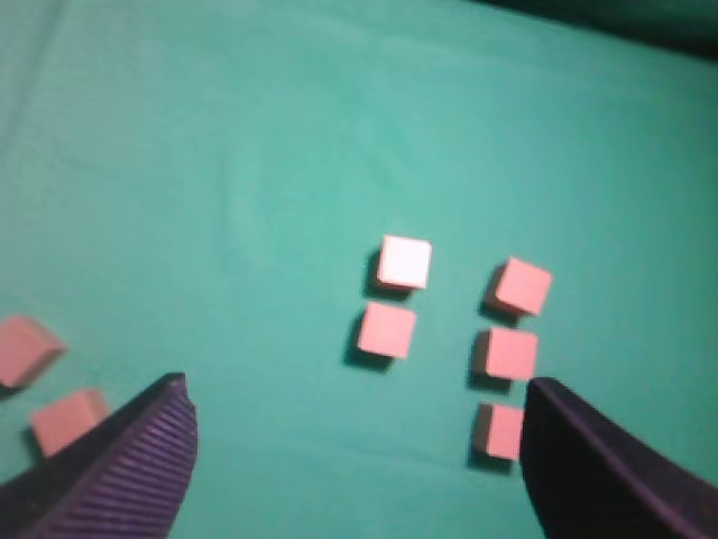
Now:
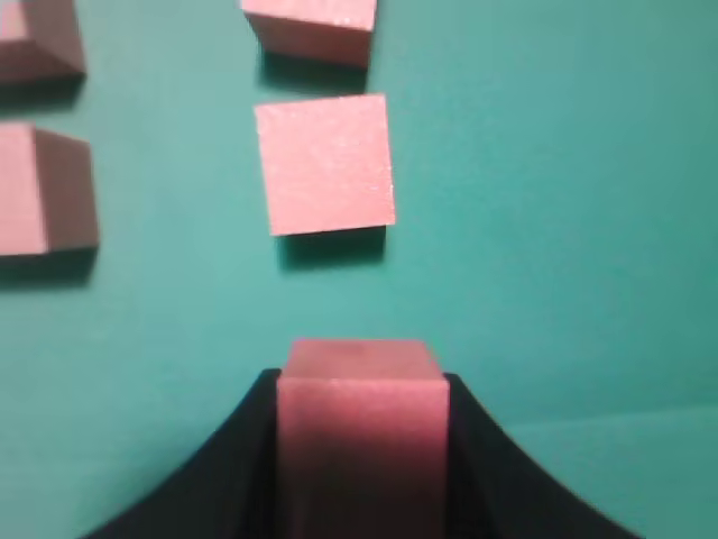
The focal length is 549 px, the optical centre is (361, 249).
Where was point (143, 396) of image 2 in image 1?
[397, 430]
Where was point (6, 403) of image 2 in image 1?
[339, 417]
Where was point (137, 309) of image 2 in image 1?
[406, 390]
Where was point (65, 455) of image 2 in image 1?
[356, 448]
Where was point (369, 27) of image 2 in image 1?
[537, 312]
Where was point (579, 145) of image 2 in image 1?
[596, 371]
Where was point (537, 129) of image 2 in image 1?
[581, 360]
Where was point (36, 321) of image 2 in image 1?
[364, 384]
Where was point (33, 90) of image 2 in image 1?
[393, 292]
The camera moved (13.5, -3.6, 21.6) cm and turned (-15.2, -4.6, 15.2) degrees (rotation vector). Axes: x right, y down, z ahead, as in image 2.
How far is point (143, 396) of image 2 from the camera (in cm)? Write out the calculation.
In image 1: (397, 430)
Lens distortion: small
Without the rotation = (397, 430) rotated by (15.2, 4.6, -15.2) degrees = (465, 260)
Shift in x = 465 - 143 = 322 px
Pixels from centre = 465 - 361 = 104 px
Depth = (focal length * move right - pixels from centre * move ahead) / shift = (549 * 13.5 - 104 * 21.6) / 322 = (7411.5 - 2246.4) / 322 = 5165.1 / 322 = 16.0 cm
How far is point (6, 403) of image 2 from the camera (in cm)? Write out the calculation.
In image 1: (339, 417)
Lens distortion: small
Without the rotation = (339, 417) rotated by (15.2, 4.6, -15.2) degrees = (407, 262)
Shift in x = 407 - 6 = 401 px
Pixels from centre = 407 - 361 = 46 px
Depth = (focal length * move right - pixels from centre * move ahead) / shift = (549 * 13.5 - 46 * 21.6) / 401 = (7411.5 - 993.6) / 401 = 6417.9 / 401 = 16.0 cm
